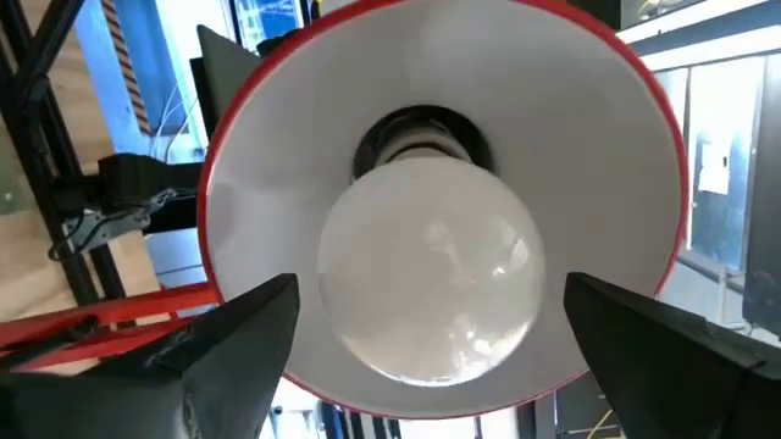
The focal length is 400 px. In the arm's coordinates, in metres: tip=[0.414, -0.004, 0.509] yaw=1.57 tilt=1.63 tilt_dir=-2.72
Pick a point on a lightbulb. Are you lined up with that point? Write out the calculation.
Lightbulb: at (432, 255)
Where the gripper would land, going straight down: (340, 299)
Offset right in the image ≈ -0.009 m (as if seen from straight overhead; perspective puts the point's pixel right of the landing spot)
Offset up in the image ≈ -0.009 m (as if seen from straight overhead; perspective puts the point's pixel above the landing spot)
Image right, in the arm's axes = (cos(yaw), sin(yaw)) = (cos(1.57), sin(1.57)) = (0.001, 1.000)
Image up, in the arm's axes = (-sin(yaw), cos(yaw)) = (-1.000, 0.001)
Move = offset right × image right + offset up × image up = -0.009 × (0.001, 1.000) + (-0.009) × (-1.000, 0.001) = (0.009, -0.009) m
New position = tip + move = (0.414, -0.004) + (0.009, -0.009) = (0.423, -0.013) m
Length of the move = √(0.009² + (-0.009)²) = 0.013 m
Lined up (within 0.02 m)? 0.013 < 0.02, so yes
